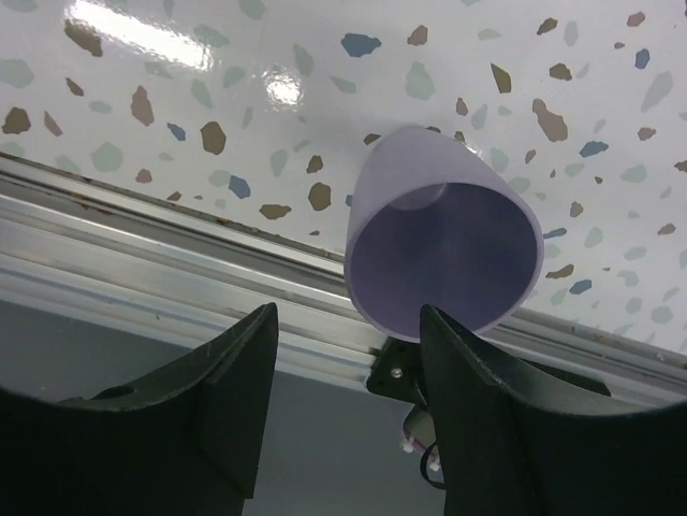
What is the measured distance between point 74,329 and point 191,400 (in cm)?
31.0

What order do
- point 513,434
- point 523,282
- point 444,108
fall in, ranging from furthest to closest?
1. point 444,108
2. point 523,282
3. point 513,434

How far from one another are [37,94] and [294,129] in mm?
142

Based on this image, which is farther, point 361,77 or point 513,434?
point 361,77

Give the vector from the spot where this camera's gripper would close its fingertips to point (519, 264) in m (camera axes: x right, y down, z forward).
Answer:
(0.071, -0.018, 0.026)

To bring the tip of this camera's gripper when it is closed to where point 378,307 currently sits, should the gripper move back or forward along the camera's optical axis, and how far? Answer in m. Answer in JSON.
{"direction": "forward", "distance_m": 0.036}

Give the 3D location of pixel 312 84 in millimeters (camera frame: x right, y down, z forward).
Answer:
(-21, -97, 227)

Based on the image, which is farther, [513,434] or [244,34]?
[244,34]

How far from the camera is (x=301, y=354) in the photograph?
33.4cm

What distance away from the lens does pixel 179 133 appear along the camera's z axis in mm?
242

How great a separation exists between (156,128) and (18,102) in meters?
0.07

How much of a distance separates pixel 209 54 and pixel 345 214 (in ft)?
0.38

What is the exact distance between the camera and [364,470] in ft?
1.40

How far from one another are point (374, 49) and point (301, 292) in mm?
163

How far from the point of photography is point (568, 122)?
238mm

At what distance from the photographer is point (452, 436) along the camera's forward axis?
104mm

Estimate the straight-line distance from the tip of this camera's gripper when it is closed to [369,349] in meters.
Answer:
0.19

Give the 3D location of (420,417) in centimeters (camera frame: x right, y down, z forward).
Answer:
(6.0, 13.4, 36.9)

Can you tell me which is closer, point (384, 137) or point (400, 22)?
point (400, 22)

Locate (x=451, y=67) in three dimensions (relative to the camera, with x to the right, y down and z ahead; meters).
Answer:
(0.053, -0.105, 0.223)

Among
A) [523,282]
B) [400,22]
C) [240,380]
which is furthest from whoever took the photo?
[400,22]

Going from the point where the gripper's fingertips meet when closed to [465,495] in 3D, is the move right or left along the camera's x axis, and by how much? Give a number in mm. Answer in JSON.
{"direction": "right", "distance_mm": 27}

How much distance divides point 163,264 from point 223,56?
5.63 inches

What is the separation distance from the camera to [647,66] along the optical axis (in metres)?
0.22

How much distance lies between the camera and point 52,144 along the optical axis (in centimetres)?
24.5

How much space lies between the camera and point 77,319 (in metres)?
0.31

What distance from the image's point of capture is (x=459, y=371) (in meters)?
0.10
